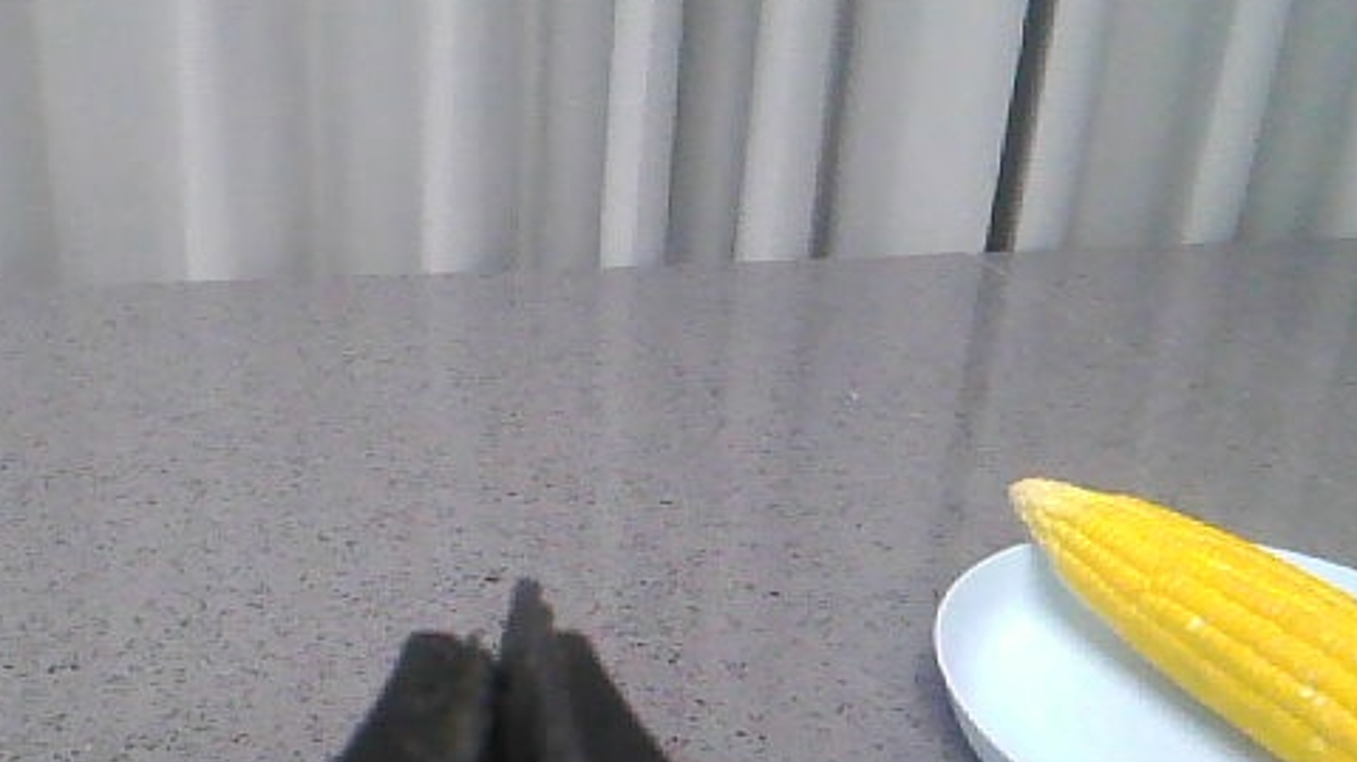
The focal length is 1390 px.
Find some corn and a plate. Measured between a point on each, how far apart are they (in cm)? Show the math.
Corn: pixel (1279, 650), depth ≈ 38.3 cm
Plate: pixel (1103, 749), depth ≈ 40.1 cm
Difference in the image plane ≈ 5.1 cm
Depth difference = 40.1 - 38.3 = 1.8 cm
Total distance = sqrt(difference in the image plane^2 + depth difference^2) = sqrt(5.1^2 + 1.8^2) = 5.4 cm
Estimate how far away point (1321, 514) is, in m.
0.541
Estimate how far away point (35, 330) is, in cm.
70.2
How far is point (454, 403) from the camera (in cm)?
62.5
